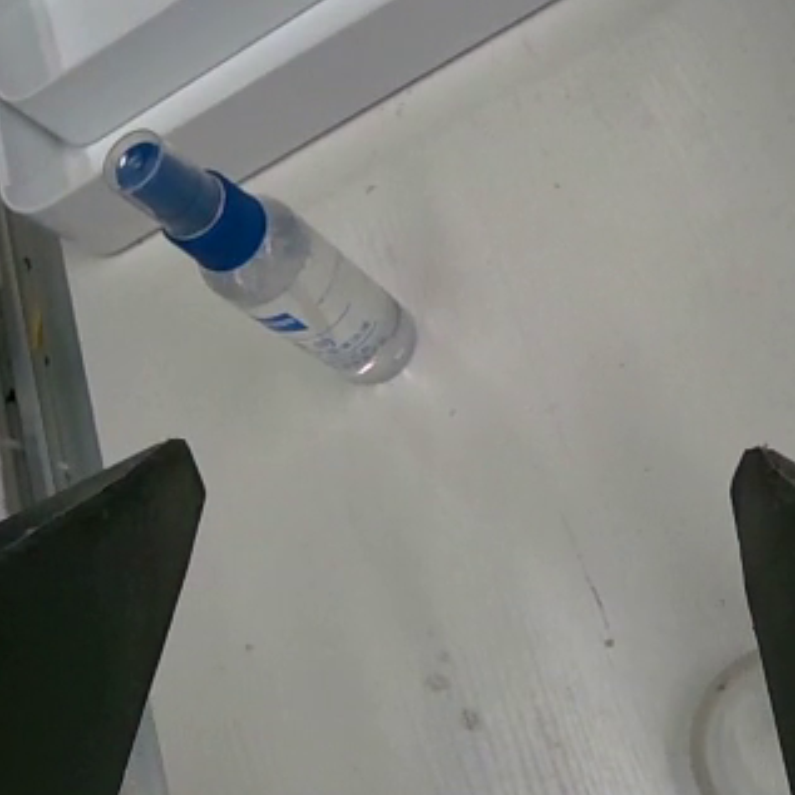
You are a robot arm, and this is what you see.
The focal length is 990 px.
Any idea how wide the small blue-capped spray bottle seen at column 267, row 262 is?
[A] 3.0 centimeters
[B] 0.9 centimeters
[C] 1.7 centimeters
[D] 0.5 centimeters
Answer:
A
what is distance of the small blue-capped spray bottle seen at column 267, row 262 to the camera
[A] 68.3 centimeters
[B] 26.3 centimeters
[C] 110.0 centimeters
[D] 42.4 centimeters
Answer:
B
